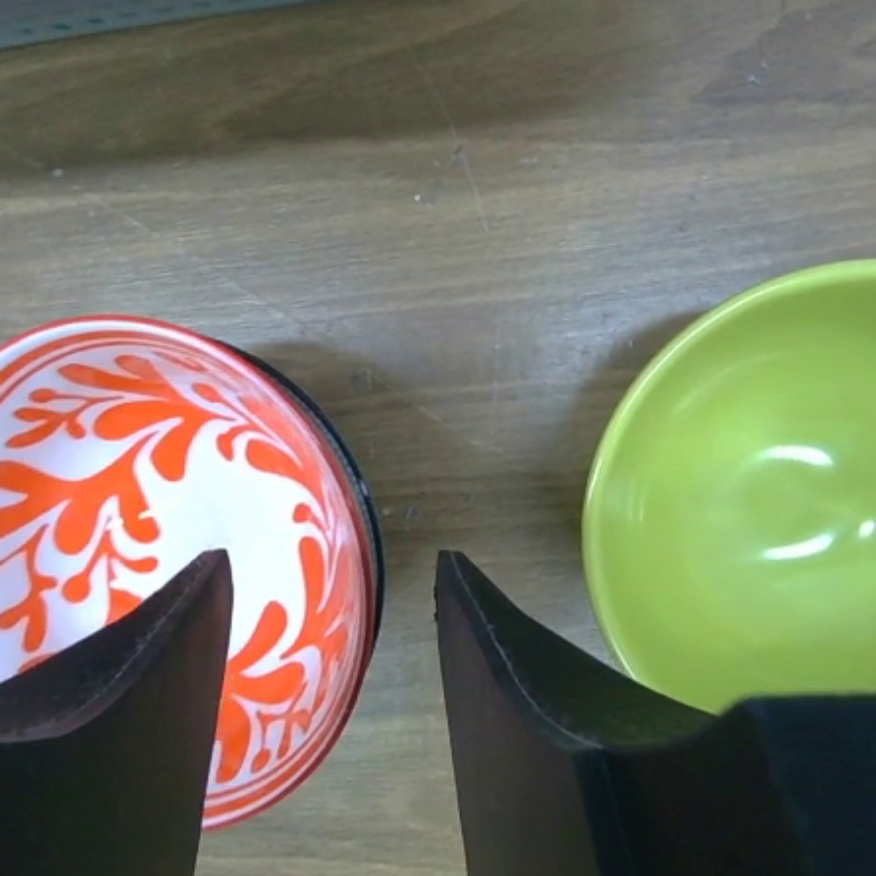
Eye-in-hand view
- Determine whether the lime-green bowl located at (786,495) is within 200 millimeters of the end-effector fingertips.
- Yes.
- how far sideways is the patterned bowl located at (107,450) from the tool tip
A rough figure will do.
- 61 millimeters left.
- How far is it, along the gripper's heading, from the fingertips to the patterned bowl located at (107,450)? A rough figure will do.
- 54 millimeters.
